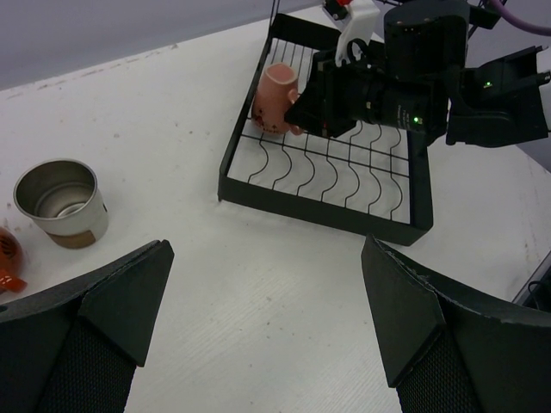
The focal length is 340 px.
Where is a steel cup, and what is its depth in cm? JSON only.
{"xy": [60, 202], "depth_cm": 39.9}
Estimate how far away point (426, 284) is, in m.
0.091
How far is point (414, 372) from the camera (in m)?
0.096
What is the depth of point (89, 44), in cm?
56.3
